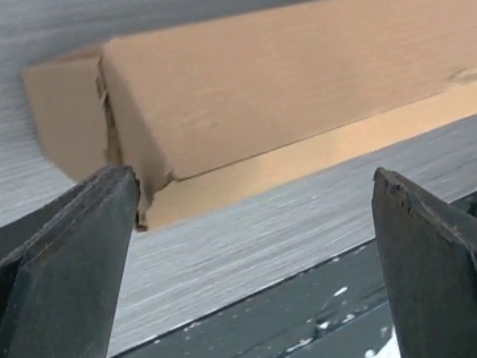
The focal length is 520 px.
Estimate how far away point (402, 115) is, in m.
0.20
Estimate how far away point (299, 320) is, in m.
0.43
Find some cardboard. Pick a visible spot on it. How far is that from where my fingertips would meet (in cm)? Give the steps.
Where the fingertips would meet: pixel (252, 174), depth: about 14.9 cm
Cardboard: pixel (223, 108), depth: about 17.1 cm
Forward = object depth - fingertip depth = 17.1 - 14.9 = 2.2 cm
Right of the fingertips: about -1.0 cm
Down from the fingertips: about -1.9 cm
Total distance = sqrt(forward^2 + right^2 + down^2) = sqrt(2.2^2 + (-1.0)^2 + (-1.9)^2) = 3.1 cm
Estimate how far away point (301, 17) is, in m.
0.21
